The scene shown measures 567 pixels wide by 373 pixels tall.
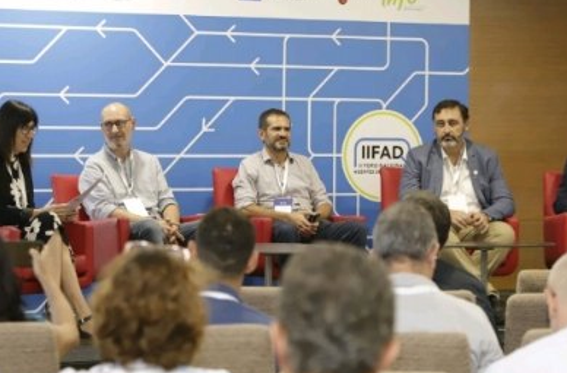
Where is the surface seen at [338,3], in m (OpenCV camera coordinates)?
(0.39, -1.31, 10.18)

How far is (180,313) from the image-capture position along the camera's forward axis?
3184 mm

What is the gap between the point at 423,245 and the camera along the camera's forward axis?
4.65 m

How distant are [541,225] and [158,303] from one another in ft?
37.6

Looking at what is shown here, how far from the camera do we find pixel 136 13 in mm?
9765

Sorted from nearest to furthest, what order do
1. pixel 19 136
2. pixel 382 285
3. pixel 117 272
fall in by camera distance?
pixel 382 285, pixel 117 272, pixel 19 136

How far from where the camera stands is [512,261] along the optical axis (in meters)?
9.61

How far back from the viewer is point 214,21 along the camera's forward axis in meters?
9.94

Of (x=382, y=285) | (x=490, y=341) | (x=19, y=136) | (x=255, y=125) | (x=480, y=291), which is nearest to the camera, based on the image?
(x=382, y=285)

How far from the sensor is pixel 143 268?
3243 mm

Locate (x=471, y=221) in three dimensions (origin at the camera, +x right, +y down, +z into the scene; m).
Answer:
(1.20, 0.22, 9.06)

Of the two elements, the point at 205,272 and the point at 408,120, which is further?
the point at 408,120

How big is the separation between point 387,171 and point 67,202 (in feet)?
7.34

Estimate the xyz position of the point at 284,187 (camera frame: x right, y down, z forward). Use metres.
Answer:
(0.01, 0.01, 9.61)

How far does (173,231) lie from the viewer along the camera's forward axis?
9006mm

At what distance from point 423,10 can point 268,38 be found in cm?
118

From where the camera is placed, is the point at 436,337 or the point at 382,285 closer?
the point at 382,285

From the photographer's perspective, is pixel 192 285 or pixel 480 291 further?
pixel 480 291

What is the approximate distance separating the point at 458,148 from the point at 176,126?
196cm

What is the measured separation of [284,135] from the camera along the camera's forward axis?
948cm

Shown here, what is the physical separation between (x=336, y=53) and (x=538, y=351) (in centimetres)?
697

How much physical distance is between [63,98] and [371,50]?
88.9 inches

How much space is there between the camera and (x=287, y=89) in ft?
33.2
